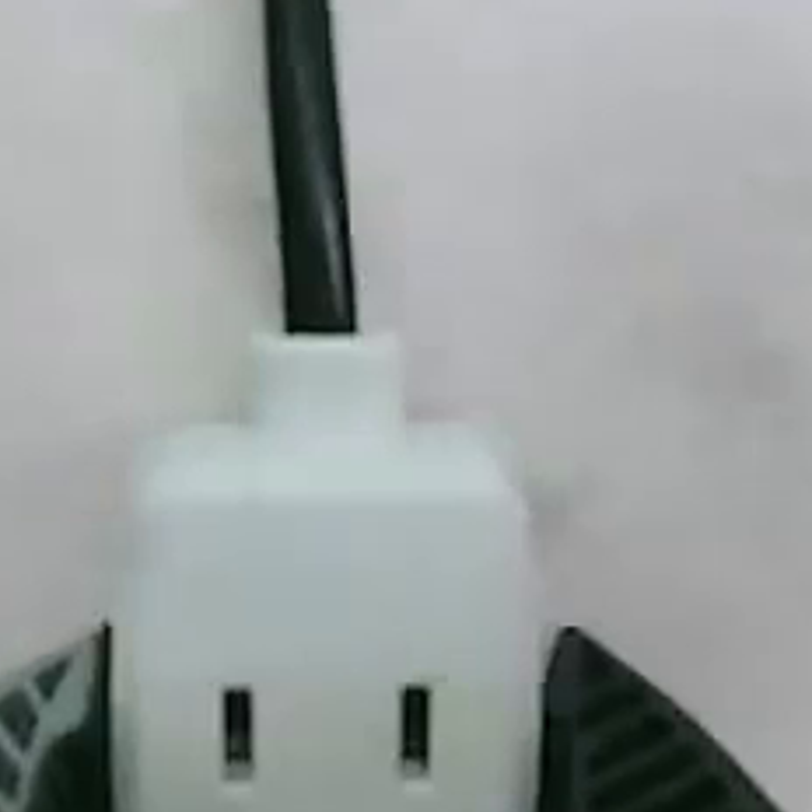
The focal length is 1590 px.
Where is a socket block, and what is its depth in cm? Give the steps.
Location: (320, 722)
Opposite edges: (117, 717), (537, 717)
Apparent span = 537 - 117 = 420 px
Real span ≈ 2.8 cm
Distance from the camera = focal length · real span / apparent span = 1590 · 2.8 / 420 = 10.6 cm
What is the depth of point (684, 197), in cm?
11.9
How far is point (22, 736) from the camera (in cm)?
11.7
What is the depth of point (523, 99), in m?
0.12
